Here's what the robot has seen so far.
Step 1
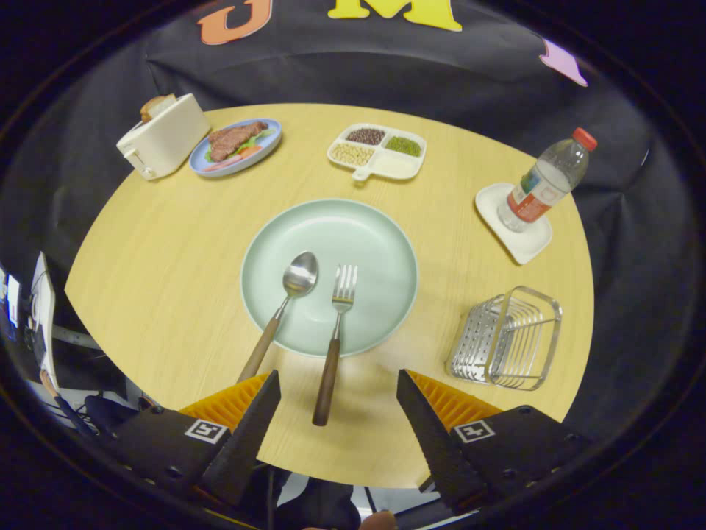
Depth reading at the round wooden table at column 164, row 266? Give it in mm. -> 278
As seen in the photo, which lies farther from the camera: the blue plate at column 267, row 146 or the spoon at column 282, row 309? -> blue plate
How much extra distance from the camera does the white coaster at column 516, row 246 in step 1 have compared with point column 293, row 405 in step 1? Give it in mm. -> 83
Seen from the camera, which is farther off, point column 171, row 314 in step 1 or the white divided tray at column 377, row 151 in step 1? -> white divided tray at column 377, row 151 in step 1
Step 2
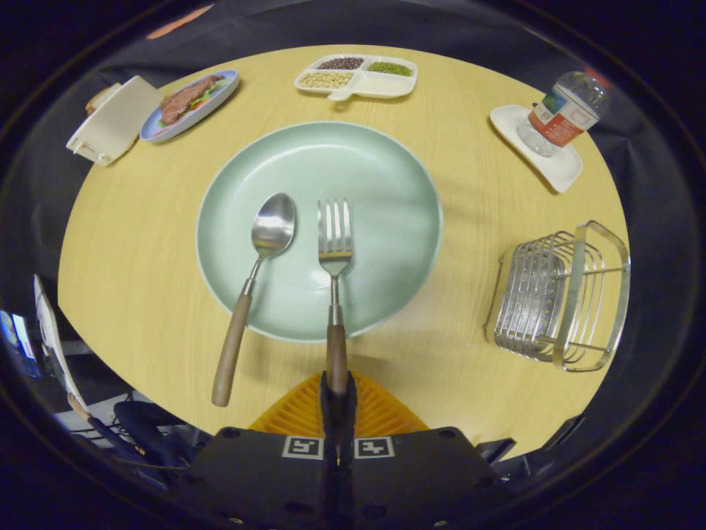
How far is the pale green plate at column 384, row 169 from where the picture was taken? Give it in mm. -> 191
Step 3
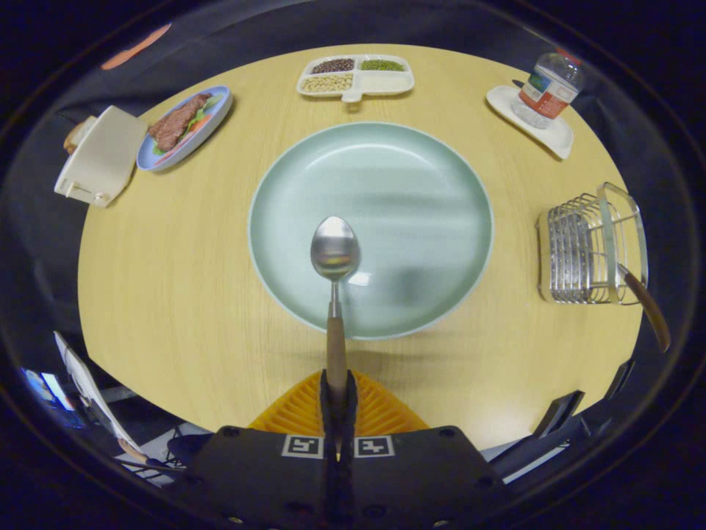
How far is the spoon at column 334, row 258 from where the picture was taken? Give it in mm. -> 181
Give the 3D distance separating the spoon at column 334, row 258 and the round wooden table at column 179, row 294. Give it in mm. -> 185
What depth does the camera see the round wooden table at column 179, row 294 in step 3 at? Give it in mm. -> 208
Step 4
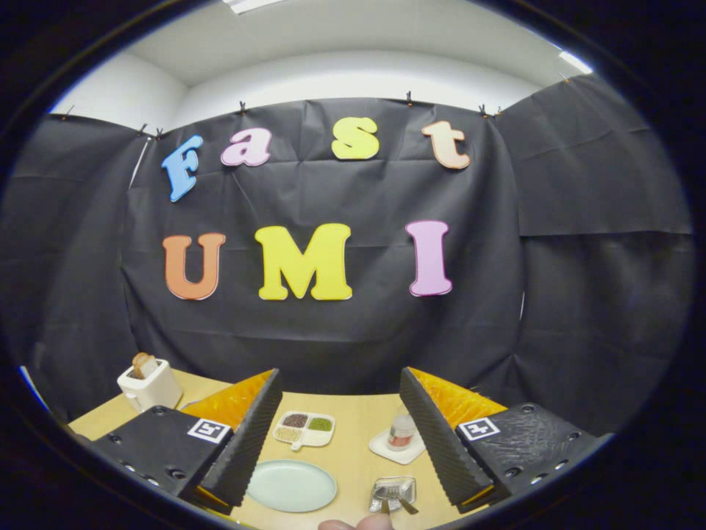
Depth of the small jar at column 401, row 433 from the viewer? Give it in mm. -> 363
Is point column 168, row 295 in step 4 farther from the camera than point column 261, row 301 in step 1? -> yep
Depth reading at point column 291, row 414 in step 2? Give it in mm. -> 85
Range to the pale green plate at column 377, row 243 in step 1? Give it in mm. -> 288
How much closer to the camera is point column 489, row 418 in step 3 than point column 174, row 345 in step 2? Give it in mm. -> 24
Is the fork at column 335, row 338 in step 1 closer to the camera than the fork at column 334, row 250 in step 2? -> nope
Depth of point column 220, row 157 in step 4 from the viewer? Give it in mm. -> 766
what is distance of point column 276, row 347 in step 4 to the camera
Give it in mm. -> 771
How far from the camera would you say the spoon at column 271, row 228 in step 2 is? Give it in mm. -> 184
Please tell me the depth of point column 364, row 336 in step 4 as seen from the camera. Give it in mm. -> 783
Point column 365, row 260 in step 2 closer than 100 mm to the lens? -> nope
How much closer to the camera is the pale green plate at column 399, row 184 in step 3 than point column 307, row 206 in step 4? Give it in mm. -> 581
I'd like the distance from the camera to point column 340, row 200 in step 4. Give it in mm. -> 783
